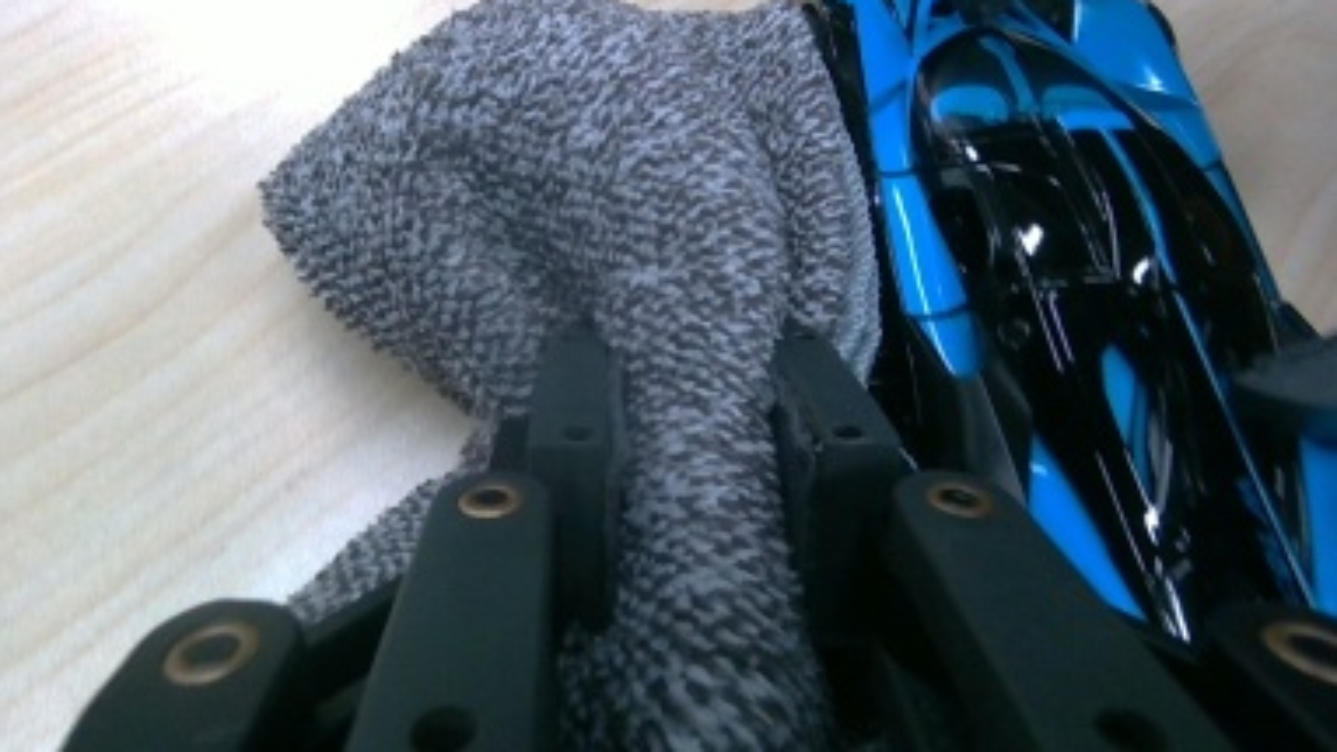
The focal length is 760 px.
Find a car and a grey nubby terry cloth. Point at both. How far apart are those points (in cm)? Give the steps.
Car: pixel (1086, 306), depth ≈ 10.1 cm
Grey nubby terry cloth: pixel (586, 166), depth ≈ 8.7 cm
Difference across the image ≈ 6.8 cm
Depth difference = 10.1 − 8.7 = 1.4 cm
Distance = √(difference across the image² + depth difference²) = √(6.8² + 1.4²) = 6.9 cm
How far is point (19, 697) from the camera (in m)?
0.10
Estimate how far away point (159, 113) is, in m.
0.14
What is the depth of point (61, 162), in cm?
13.5
